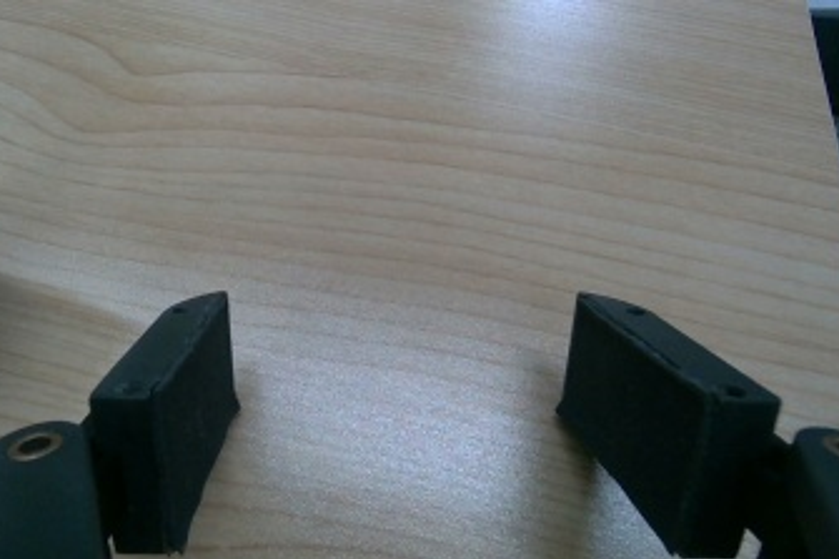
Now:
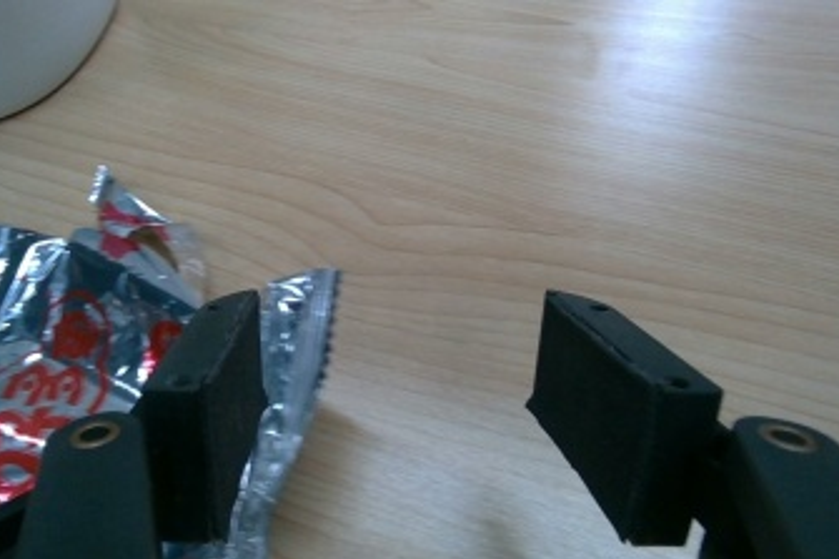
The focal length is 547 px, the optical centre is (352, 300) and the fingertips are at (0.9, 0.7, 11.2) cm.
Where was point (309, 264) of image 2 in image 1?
[38, 123]
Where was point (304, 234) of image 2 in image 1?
[37, 89]
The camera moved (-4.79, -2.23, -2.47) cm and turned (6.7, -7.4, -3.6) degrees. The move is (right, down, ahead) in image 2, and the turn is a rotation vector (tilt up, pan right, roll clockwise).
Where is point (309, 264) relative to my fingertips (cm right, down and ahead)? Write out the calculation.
In image 1: (38, 123)
Lens distortion: small
Corrected for the turn = (38, 123) rotated by (-6.7, 7.4, 3.6) degrees = (142, 184)
Shift in x = 142 - 309 = -167 px
Pixels from centre = 142 - 352 = -210 px
Depth = (focal length * move right - pixels from centre * move ahead) / shift = (547 * (-4.79) - (-210) * (-2.47)) / (-167) = (-2620.13 - 518.7) / (-167) = -3138.83 / (-167) = 18.8 cm
Right of the camera = (x - centre x) * depth / focal length = (309 - 352) * 18.8 / 547 = -1.5 cm
Down from the camera = (y - centre y) * depth / focal length = (264 - 300) * 18.8 / 547 = -1.2 cm
Offset = (right, down, depth) - fingertips = (-1.5, -1.2, 18.8) - (0.9, 0.7, 11.2) = (-2.4, -1.9, 7.6) cm
Between the fingers? no
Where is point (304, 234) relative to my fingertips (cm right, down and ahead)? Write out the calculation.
In image 1: (37, 89)
Lens distortion: small
Corrected for the turn = (37, 89) rotated by (-6.7, 7.4, 3.6) degrees = (145, 155)
Shift in x = 145 - 304 = -159 px
Pixels from centre = 145 - 352 = -207 px
Depth = (focal length * move right - pixels from centre * move ahead) / shift = (547 * (-4.79) - (-207) * (-2.47)) / (-159) = (-2620.13 - 511.29) / (-159) = -3131.42 / (-159) = 19.7 cm
Right of the camera = (x - centre x) * depth / focal length = (304 - 352) * 19.7 / 547 = -1.7 cm
Down from the camera = (y - centre y) * depth / focal length = (234 - 300) * 19.7 / 547 = -2.4 cm
Offset = (right, down, depth) - fingertips = (-1.7, -2.4, 19.7) - (0.9, 0.7, 11.2) = (-2.6, -3.1, 8.5) cm
Between the fingers? no
